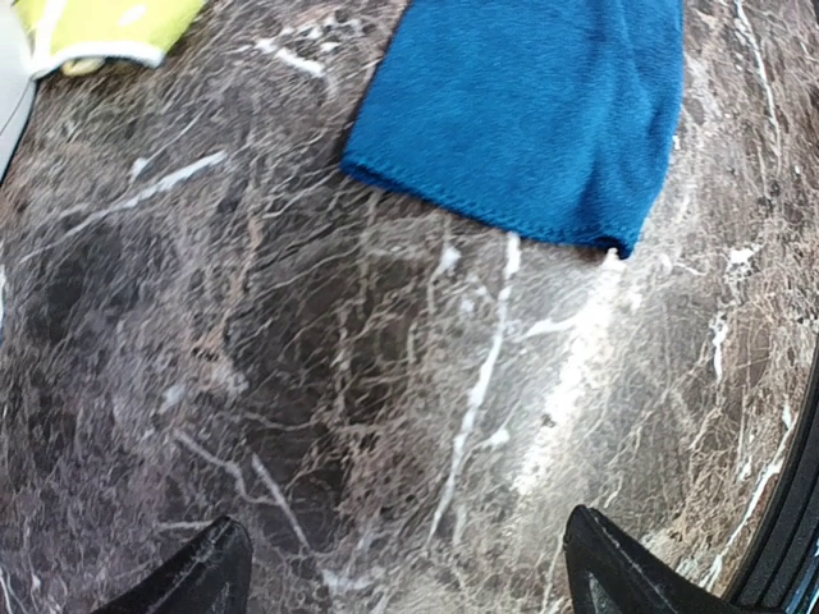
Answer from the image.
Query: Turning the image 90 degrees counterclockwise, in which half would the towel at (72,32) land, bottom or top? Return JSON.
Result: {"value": "bottom"}
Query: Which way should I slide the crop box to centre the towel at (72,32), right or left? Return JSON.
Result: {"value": "left"}
